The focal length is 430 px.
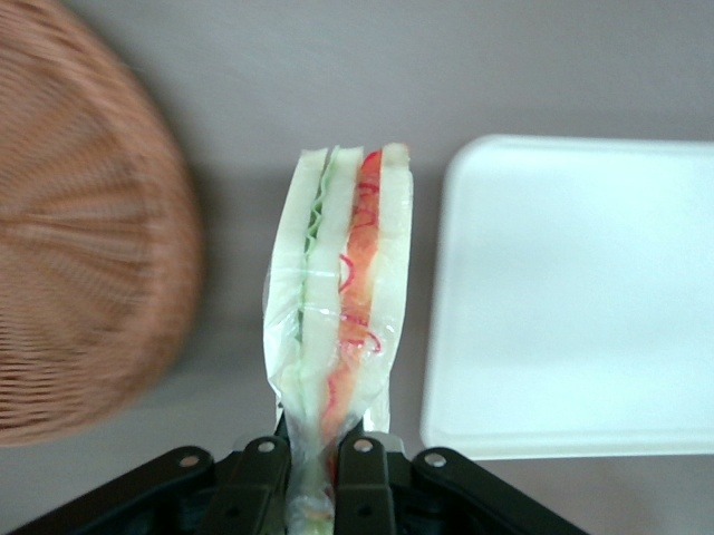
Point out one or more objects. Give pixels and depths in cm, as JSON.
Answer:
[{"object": "wrapped sandwich", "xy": [340, 323], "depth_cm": 13.1}]

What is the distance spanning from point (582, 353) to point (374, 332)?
0.284 metres

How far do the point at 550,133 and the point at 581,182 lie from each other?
0.139 ft

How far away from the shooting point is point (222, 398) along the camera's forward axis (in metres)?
0.343

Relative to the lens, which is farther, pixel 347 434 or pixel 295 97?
pixel 295 97

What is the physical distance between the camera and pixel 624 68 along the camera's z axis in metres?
0.278

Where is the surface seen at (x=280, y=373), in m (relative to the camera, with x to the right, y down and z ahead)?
(-0.024, 0.030, 0.129)

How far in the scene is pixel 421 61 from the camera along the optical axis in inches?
10.58

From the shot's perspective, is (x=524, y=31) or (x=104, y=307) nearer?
(x=524, y=31)

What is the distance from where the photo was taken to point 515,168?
29.4 cm

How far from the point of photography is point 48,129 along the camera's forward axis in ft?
0.839

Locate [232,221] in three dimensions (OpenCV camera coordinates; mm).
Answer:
(-87, -35, 294)

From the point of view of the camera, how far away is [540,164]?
0.967 feet

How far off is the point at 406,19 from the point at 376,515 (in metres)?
0.268

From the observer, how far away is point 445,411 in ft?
1.186

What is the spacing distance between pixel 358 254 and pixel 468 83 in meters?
0.189

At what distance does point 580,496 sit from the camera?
16.00 inches

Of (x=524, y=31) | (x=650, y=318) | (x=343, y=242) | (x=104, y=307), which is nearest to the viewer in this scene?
(x=343, y=242)
